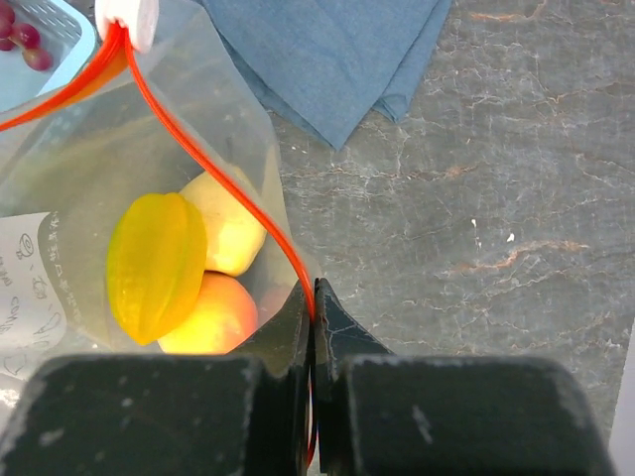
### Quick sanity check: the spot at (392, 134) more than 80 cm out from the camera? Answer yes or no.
no

